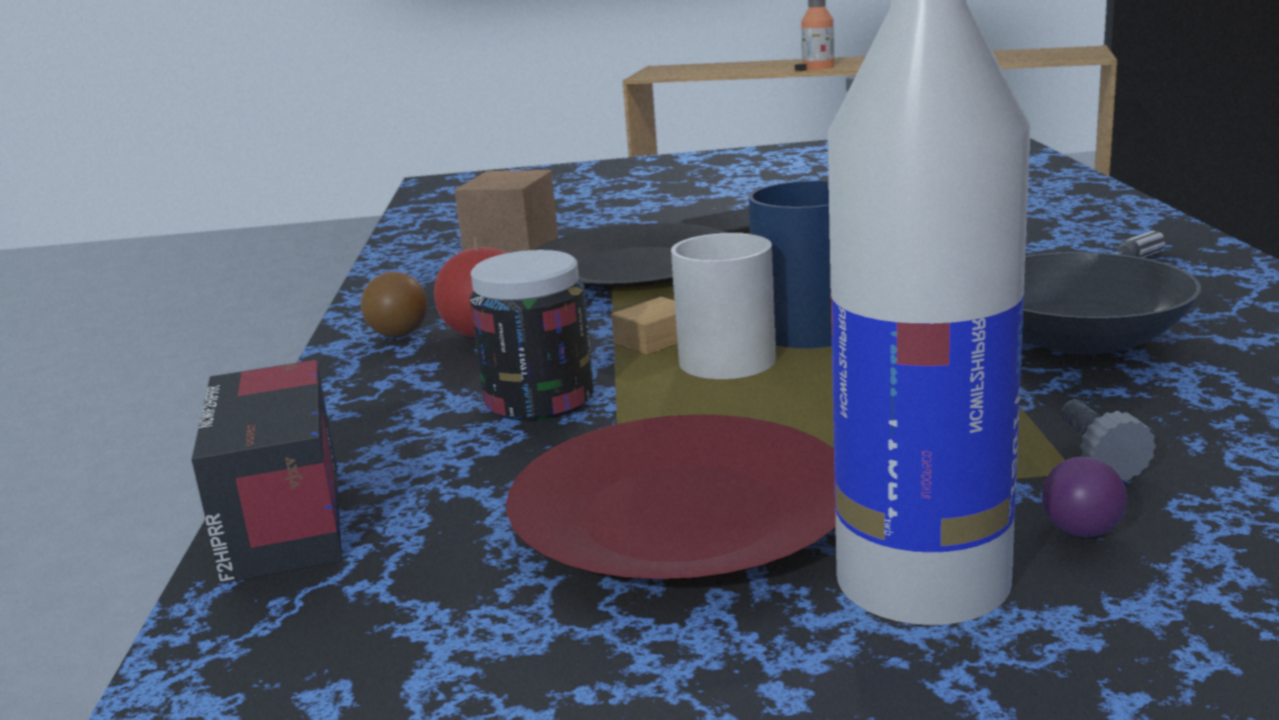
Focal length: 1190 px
The ball located at x=1084, y=496 is how far from the plate located at x=676, y=496?
=> about 228 millimeters
Give me the depth of point x=976, y=489.
=> about 552 millimeters
the depth at the block located at x=645, y=326?
=> about 935 millimeters
How far back from the lens is the bolt located at x=1112, y=438?
=> about 683 millimeters
What's the distance from my viewpoint to the ball located at x=1084, y=496?
=> about 617 millimeters
what is distance of point x=1152, y=251 to the camera
=> about 1079 millimeters
Distance of the plate located at x=676, y=496 from the lens?
=> about 709 millimeters
